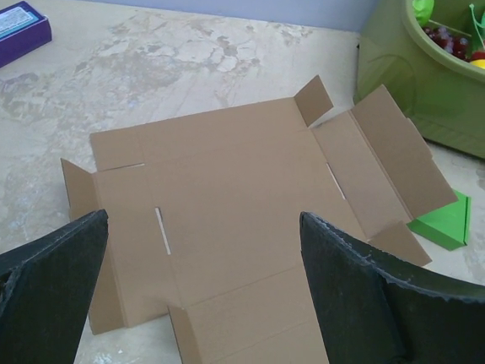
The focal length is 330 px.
<question>How far sideways must you move the gripper to be aligned with the small green box at <446, 225>? Use a full sentence.</question>
<answer>Centering the tool tip on the small green box at <446, 225> calls for a sideways translation of 320 millimetres right.</answer>
<question>Distance from the jaw tips to the small green box at <446, 225> along the approach axis? Use a full sentence.</question>
<answer>Ignoring sideways offset, the small green box at <446, 225> is ahead of the fingertips along the gripper's pointing direction by 152 millimetres.</answer>
<question>What is the remaining forward travel for the fingers to reach the cardboard at <202, 192>? Use a full sentence.</question>
<answer>The approach depth from the fingertips to the cardboard at <202, 192> is about 175 millimetres.</answer>
